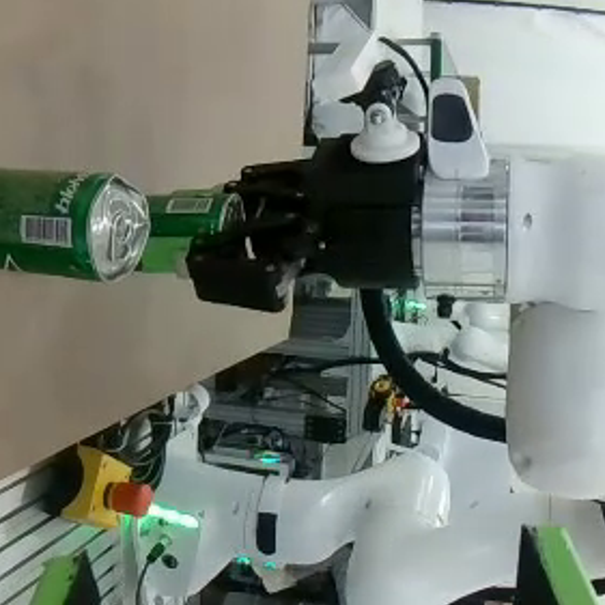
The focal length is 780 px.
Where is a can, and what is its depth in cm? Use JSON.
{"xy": [63, 224], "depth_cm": 34.6}
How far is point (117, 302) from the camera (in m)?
0.641
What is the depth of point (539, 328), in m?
0.462
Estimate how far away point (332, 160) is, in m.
0.449
